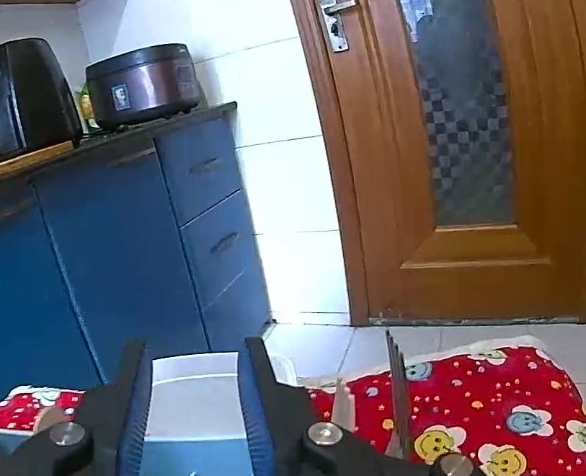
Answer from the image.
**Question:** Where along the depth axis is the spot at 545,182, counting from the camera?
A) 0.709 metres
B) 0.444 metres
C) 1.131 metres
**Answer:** C)

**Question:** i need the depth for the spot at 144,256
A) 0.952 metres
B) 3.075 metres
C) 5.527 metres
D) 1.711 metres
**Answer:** A)

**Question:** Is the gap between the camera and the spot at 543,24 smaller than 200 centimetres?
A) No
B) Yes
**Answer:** B)

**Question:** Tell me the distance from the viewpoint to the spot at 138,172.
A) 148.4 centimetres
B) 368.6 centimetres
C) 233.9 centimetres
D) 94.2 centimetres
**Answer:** D)

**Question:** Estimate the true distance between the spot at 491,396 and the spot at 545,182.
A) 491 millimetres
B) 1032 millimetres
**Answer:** B)

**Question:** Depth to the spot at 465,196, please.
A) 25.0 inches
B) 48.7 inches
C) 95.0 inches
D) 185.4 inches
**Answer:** B)

